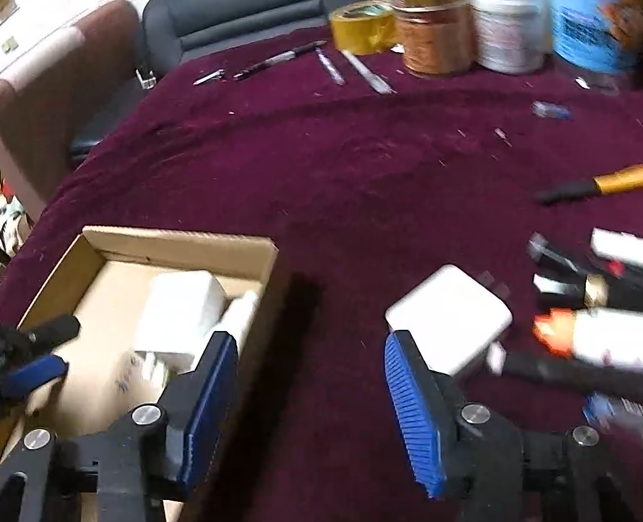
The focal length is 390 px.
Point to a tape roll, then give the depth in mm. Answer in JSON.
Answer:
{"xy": [364, 26], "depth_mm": 425}

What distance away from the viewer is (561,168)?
9.88 inches

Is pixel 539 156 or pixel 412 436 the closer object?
pixel 412 436

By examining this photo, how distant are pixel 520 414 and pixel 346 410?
90 millimetres

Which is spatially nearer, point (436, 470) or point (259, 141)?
point (436, 470)

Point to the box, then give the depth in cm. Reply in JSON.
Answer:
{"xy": [179, 242], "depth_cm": 25.5}

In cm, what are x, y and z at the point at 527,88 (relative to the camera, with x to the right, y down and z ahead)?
(20.9, -17.0, 32.2)

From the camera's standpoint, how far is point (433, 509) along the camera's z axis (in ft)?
0.482

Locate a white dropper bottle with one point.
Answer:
[239, 315]

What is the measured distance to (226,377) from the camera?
0.338ft

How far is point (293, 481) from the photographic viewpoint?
17.2 cm

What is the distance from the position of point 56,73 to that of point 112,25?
1.322 feet

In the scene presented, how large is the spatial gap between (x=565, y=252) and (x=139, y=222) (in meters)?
0.349

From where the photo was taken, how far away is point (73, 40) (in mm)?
1088

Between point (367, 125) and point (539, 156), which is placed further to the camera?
point (367, 125)

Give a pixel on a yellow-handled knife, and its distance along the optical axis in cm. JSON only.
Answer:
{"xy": [606, 182], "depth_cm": 22.1}

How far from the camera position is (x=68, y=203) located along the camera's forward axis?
404mm

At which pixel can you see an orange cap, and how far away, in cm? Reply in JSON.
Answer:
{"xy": [555, 333], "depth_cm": 16.8}

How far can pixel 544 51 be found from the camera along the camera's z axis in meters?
0.325

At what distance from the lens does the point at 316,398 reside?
7.81 inches

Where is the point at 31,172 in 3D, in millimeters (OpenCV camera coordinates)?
(-994, -291, 1033)

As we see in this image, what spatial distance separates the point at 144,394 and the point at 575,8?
477 millimetres
